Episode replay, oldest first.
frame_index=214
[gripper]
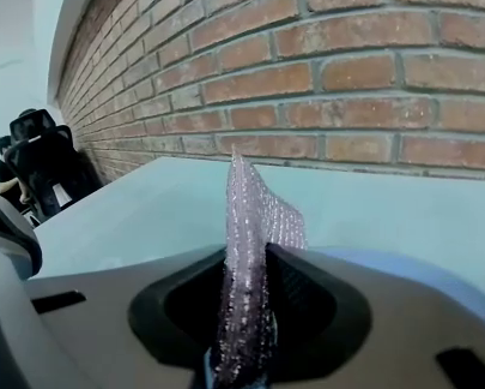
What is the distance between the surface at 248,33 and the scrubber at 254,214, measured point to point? about 30.1 centimeters
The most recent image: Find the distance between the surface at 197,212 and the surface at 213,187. about 6.7 centimeters
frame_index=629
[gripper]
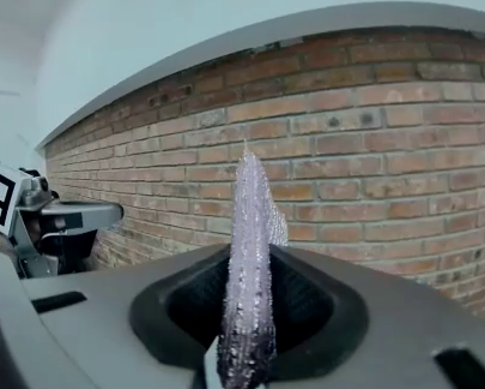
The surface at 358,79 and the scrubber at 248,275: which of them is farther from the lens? the surface at 358,79
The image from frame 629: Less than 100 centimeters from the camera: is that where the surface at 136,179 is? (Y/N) Y
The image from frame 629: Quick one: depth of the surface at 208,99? about 51.3 centimeters
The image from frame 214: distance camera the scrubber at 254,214 about 10.5 centimeters
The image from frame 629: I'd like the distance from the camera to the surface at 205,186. about 59.1 centimeters
